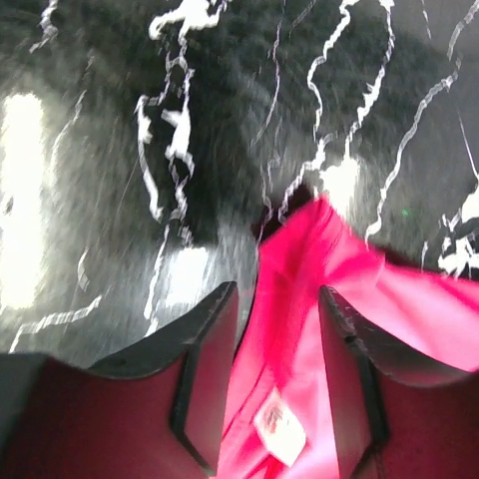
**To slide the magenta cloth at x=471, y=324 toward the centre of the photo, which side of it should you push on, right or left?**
right

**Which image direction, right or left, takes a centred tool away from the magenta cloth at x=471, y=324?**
left

